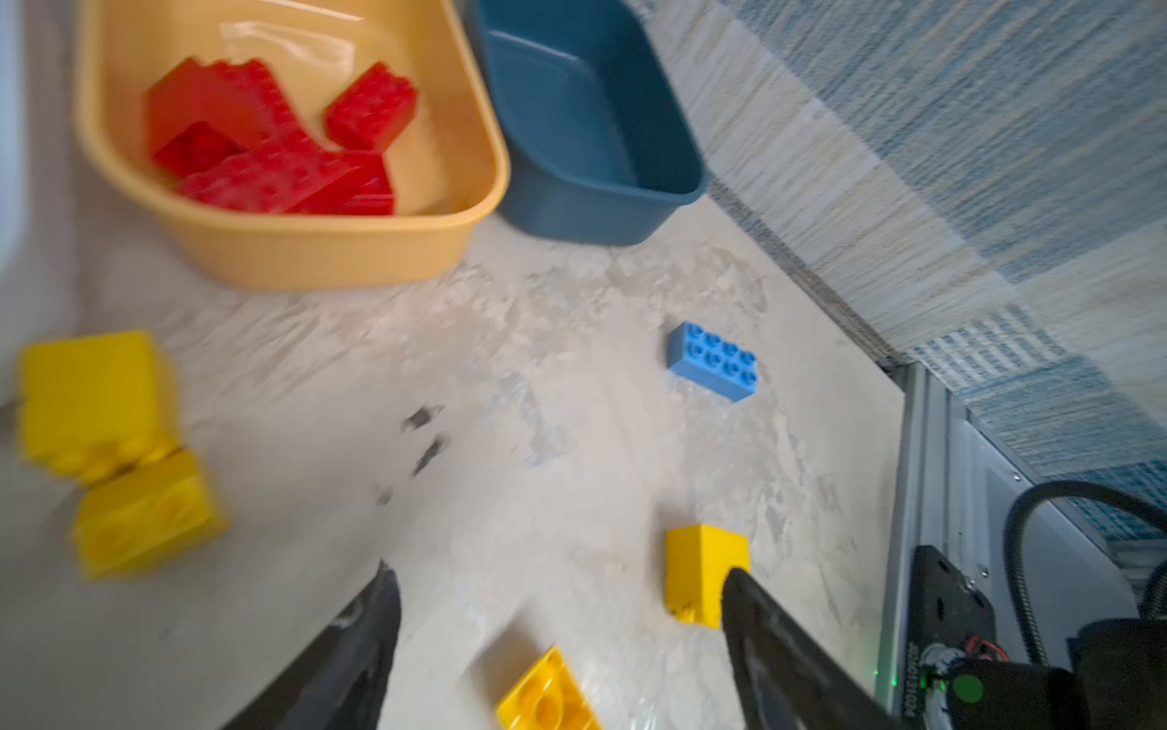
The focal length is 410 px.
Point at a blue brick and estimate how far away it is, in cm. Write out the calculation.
Position in the image: (707, 358)
Edges: (669, 340), (756, 381)
Size in the image = √((756 - 669)² + (381 - 340)²) = 96 px
Real size ≈ 6.7 cm
Depth = focal length · real size / size in the image = 410 · 6.7 / 96 = 28.6 cm
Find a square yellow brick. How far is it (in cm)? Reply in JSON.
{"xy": [702, 551], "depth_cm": 21.0}
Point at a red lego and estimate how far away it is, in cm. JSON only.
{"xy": [371, 112], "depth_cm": 25.2}
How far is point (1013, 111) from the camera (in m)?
0.31
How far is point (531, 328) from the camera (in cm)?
26.4
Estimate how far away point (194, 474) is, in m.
0.15
